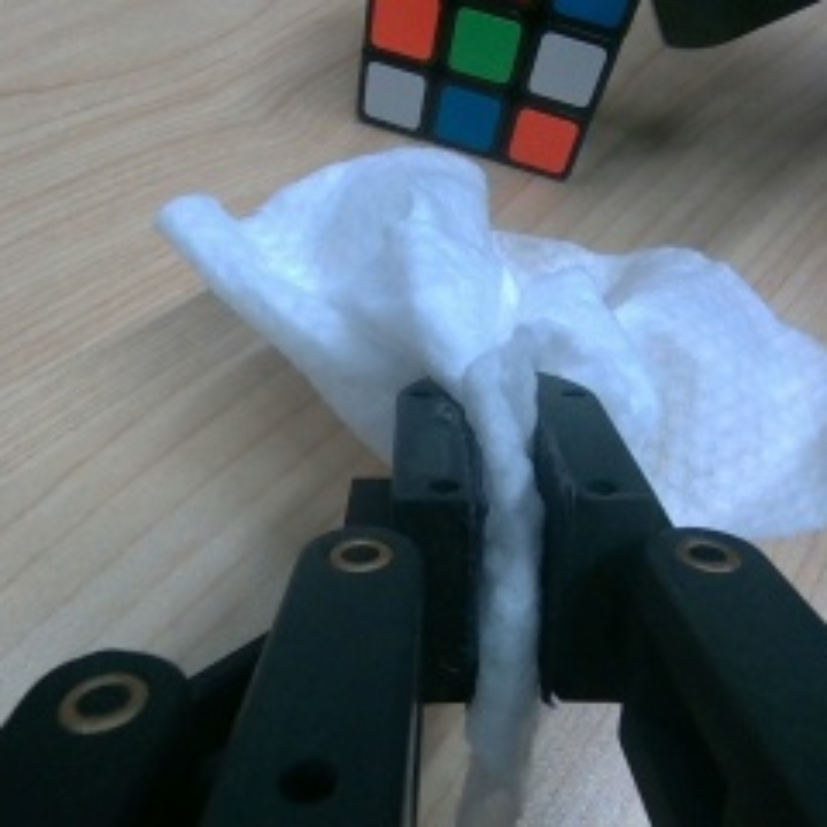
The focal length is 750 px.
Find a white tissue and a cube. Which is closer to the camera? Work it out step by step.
White tissue: pixel (373, 273), depth ≈ 9.8 cm
Cube: pixel (484, 70), depth ≈ 16.9 cm
Compare the depths: 9.8 < 16.9
Answer: white tissue
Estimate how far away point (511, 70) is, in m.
0.167
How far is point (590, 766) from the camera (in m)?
0.109
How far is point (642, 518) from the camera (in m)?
0.075
